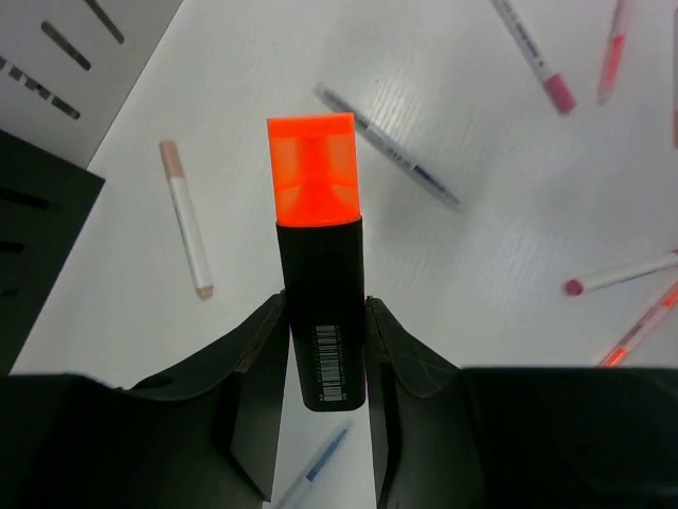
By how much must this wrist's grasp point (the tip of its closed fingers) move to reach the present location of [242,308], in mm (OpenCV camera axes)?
(-70, 22, 168)

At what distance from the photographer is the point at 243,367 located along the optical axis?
3.26 inches

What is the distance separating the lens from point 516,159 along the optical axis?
33.6 cm

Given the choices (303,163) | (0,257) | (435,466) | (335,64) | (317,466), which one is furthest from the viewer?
(335,64)

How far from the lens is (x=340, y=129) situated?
12.2 cm

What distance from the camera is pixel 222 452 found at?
0.210ft

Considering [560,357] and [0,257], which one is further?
[560,357]

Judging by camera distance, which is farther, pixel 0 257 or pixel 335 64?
pixel 335 64

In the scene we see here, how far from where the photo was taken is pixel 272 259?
321mm

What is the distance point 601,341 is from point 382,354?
1.028ft

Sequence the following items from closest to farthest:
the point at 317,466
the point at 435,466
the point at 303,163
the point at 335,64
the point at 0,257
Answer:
the point at 435,466, the point at 303,163, the point at 0,257, the point at 317,466, the point at 335,64

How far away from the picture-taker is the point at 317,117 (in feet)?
0.396

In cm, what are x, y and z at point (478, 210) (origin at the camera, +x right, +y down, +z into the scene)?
(10.8, -3.6, 33.2)

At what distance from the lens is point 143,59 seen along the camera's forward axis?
0.321 metres

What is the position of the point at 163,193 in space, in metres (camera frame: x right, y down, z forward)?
(-0.139, -0.048, 0.321)

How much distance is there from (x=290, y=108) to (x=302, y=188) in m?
0.229

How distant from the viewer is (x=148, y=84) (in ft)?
1.069

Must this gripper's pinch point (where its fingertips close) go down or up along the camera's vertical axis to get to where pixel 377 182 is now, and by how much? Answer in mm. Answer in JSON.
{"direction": "up", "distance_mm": 75}

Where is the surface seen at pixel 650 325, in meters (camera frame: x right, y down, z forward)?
(0.248, 0.056, 0.331)

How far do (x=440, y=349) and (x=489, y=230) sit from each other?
102 mm

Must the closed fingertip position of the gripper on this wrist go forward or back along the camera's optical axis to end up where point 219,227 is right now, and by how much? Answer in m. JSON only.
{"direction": "forward", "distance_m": 0.172}

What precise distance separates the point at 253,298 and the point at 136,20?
0.710ft

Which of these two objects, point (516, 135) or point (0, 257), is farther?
point (516, 135)

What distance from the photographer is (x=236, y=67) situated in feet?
1.083

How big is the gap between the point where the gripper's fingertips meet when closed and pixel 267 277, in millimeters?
178

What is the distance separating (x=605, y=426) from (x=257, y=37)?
14.42 inches

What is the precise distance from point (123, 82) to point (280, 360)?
11.45 inches
